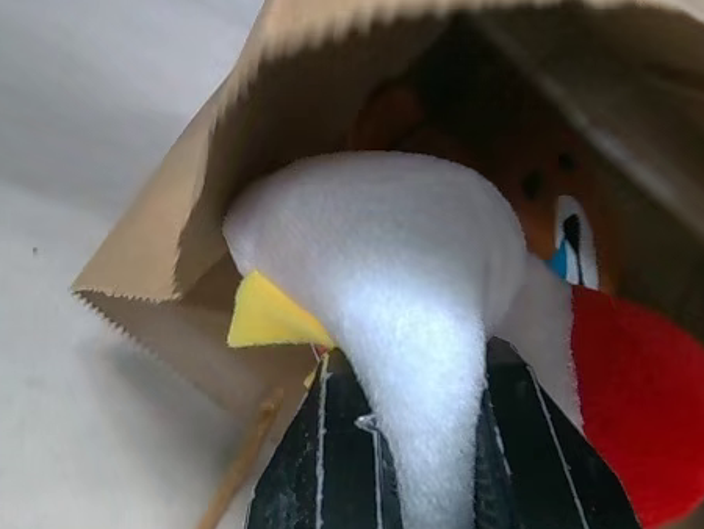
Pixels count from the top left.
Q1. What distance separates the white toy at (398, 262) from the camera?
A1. About 3.0 inches.

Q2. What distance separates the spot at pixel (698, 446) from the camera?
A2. About 4.0 inches.

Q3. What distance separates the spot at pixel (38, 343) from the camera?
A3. About 5.4 inches.

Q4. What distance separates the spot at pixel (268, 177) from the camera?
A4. About 3.6 inches.

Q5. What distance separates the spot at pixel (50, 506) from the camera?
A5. About 4.6 inches.

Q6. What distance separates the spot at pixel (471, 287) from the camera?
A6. About 3.0 inches.

